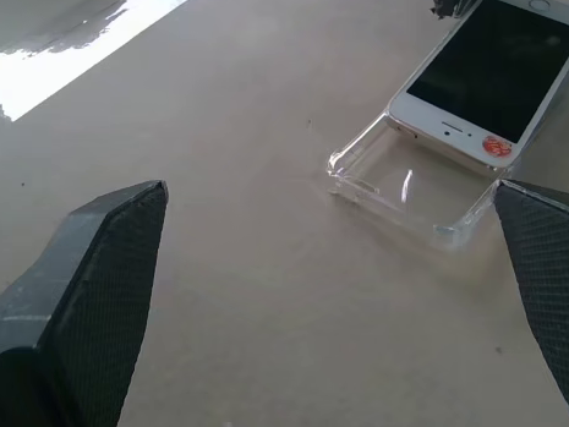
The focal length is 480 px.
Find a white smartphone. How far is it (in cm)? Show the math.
Location: (475, 100)
Edge pixels: (443, 39), (548, 104)
Apparent size = sqrt((548 - 443)^2 + (104 - 39)^2) = 123 px
True size ≈ 5.4 cm
Distance from the camera = focal length * true size / apparent size = 480 * 5.4 / 123 = 21.1 cm
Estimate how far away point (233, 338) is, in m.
0.146
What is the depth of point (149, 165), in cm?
19.1
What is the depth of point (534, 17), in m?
0.228
